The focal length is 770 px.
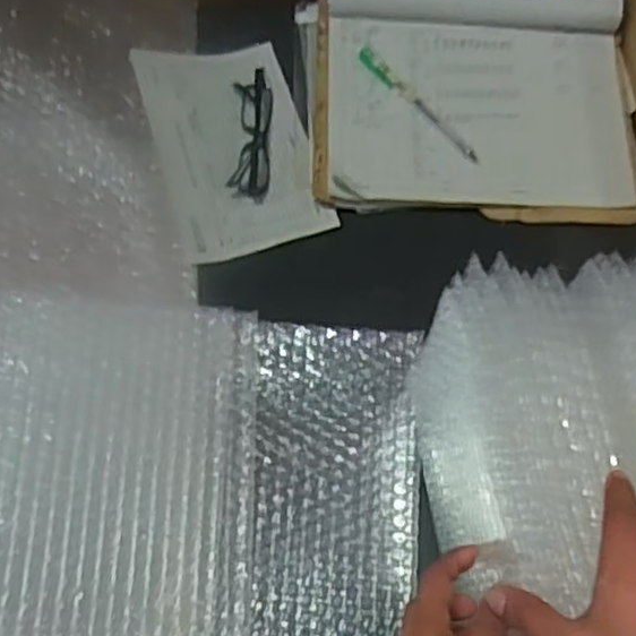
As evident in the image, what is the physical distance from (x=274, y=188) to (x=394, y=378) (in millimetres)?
206

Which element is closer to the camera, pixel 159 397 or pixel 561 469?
pixel 561 469

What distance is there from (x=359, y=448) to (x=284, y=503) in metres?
0.072

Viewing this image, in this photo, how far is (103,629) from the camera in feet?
1.658

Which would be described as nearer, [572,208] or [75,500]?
[75,500]

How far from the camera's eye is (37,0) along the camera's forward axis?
2.301ft

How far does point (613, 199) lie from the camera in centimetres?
67.5

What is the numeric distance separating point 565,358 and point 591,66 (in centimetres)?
42.1

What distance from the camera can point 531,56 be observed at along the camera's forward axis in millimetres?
741

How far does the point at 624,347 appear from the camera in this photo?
435 mm

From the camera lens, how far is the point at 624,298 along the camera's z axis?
1.468 ft

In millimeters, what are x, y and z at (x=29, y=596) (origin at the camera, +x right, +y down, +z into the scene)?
(-186, 180, 500)

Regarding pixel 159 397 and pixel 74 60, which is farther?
pixel 74 60

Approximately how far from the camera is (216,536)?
54.8 cm

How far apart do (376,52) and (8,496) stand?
1.640 feet

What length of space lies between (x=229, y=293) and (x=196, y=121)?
167mm

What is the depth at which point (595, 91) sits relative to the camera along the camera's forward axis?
28.52 inches

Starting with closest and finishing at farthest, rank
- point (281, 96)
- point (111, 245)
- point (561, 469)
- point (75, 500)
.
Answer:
point (561, 469) < point (75, 500) < point (111, 245) < point (281, 96)

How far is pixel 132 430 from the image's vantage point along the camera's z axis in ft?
1.835

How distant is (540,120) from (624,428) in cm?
38.3

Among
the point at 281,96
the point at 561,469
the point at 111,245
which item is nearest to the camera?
the point at 561,469

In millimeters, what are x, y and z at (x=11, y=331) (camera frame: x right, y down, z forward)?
(-222, 10, 573)

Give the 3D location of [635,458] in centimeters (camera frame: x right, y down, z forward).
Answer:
(17.5, 7.8, 40.9)
